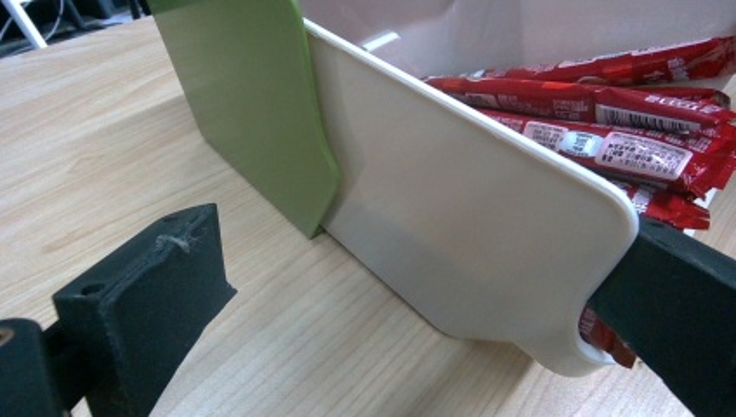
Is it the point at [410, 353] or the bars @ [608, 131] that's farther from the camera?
The point at [410, 353] is more distant.
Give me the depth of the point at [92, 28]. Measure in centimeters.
Somewhere near 166.2 cm.
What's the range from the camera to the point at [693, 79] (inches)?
Somewhere near 5.7 in.
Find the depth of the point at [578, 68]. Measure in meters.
Roughly 0.170 m from the viewpoint.
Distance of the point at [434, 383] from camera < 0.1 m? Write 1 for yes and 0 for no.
0
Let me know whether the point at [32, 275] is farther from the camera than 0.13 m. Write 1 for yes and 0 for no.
1
